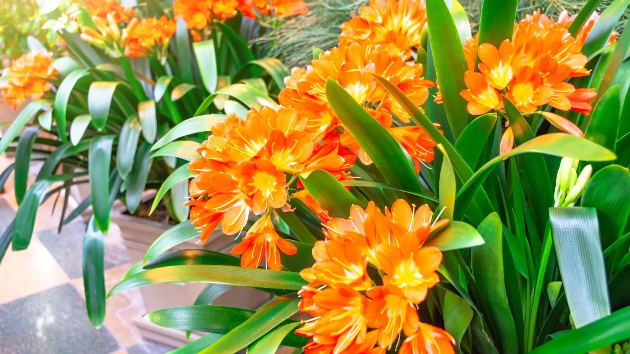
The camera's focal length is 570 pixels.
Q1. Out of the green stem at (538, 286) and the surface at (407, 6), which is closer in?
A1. green stem at (538, 286)

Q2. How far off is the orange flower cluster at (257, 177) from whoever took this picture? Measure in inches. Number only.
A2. 30.3

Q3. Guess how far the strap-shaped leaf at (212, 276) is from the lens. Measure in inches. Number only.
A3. 32.1

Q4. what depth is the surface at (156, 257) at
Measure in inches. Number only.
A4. 37.8

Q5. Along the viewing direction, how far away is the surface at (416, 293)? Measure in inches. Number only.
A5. 24.9

